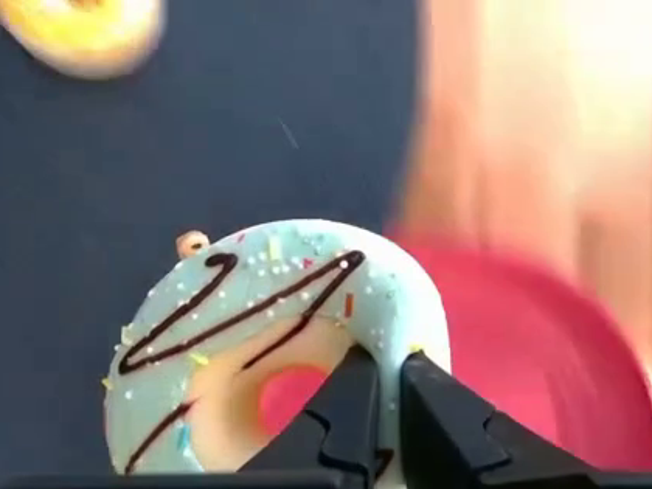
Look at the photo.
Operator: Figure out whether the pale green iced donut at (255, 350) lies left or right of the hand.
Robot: left
